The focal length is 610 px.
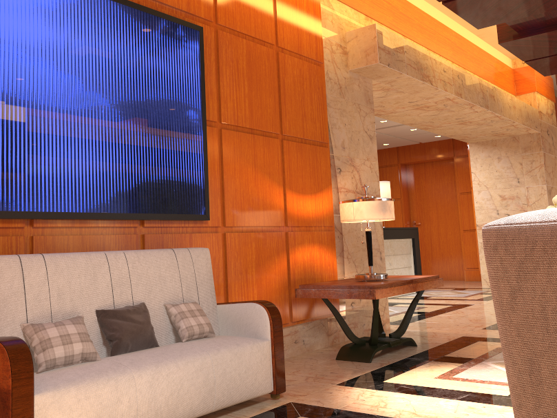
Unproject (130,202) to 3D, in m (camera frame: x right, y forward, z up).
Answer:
(-0.94, 3.83, 0.04)

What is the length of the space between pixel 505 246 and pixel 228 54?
4067mm

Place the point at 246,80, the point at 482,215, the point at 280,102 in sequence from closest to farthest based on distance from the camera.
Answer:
the point at 246,80
the point at 280,102
the point at 482,215

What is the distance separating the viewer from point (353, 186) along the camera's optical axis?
631 centimetres

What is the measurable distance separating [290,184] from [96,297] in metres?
2.42

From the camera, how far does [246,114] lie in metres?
4.91

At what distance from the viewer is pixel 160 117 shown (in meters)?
4.09

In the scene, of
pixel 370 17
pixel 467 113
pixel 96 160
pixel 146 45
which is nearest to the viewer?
pixel 96 160

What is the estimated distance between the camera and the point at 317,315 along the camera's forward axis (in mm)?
5505

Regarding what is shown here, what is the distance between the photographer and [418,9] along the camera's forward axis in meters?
8.07

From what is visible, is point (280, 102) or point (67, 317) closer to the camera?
point (67, 317)

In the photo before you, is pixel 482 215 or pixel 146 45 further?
pixel 482 215

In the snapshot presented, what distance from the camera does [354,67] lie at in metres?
6.39

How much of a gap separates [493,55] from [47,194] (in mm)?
9140

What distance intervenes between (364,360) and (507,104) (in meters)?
6.28

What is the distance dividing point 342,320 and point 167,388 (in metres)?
2.32

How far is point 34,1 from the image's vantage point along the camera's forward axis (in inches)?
132

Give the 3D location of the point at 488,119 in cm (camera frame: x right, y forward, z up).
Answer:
(327, 960, 140)

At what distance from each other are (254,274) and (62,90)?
2.12 meters

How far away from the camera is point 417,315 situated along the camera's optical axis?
7.80m

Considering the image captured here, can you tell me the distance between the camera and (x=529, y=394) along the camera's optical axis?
40.1 inches

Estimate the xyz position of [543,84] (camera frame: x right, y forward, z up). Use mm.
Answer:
(4993, 11613, 2356)

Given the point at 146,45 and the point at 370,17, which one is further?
the point at 370,17
